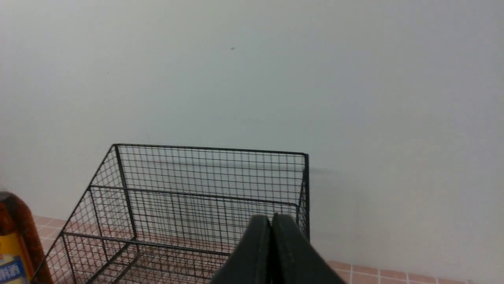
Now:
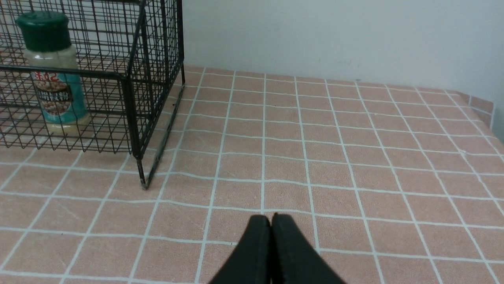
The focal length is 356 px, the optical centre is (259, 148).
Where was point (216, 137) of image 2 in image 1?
out of view
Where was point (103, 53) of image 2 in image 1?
hidden
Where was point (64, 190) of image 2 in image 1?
out of view
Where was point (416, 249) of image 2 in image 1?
out of view
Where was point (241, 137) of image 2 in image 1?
out of view
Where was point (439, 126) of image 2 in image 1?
out of view
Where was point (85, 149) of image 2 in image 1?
out of view
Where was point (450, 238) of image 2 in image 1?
out of view
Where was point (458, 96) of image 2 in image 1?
out of view
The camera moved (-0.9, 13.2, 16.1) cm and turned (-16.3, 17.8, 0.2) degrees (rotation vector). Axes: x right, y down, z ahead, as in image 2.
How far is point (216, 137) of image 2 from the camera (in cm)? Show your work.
Match in image 1: out of view, so can't triangulate
Depth by eye ≈ 44.1 cm
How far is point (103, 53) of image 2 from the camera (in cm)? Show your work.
Match in image 1: hidden, so can't triangulate
Depth by eye ≈ 58.2 cm
